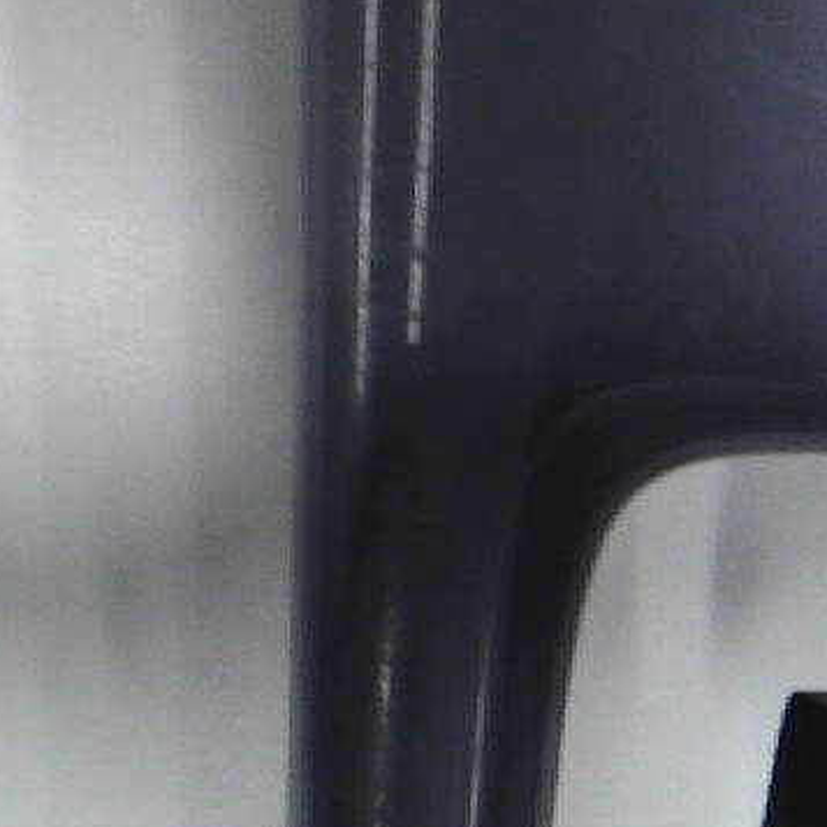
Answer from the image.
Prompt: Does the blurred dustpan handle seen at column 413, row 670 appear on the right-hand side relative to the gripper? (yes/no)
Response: yes

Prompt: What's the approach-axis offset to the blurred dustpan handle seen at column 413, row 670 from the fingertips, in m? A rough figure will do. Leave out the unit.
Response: 0.04

